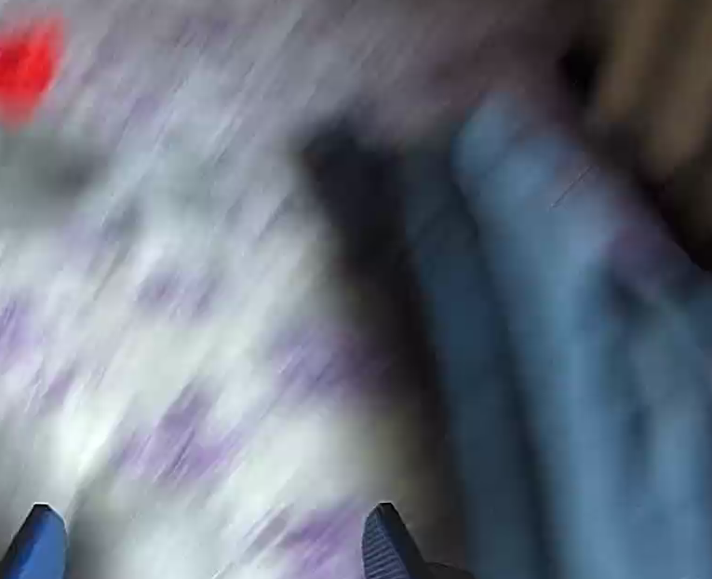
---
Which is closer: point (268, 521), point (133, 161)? point (268, 521)
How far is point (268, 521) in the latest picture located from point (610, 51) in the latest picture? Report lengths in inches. 23.9
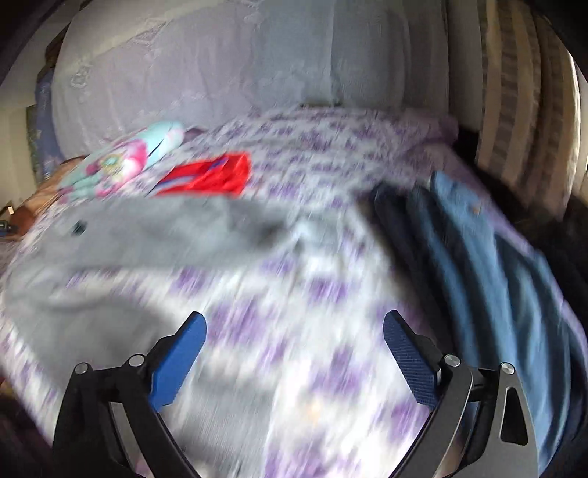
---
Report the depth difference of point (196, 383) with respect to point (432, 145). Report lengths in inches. -14.5
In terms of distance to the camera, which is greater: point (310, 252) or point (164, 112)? point (164, 112)
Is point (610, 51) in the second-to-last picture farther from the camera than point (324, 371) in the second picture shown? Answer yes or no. yes
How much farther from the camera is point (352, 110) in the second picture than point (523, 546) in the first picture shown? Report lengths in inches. 16.3
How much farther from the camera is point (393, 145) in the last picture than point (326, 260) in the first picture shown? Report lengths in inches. 8.2
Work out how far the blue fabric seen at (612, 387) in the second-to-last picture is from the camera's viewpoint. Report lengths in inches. 10.3
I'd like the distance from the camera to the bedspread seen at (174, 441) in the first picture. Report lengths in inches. 8.2
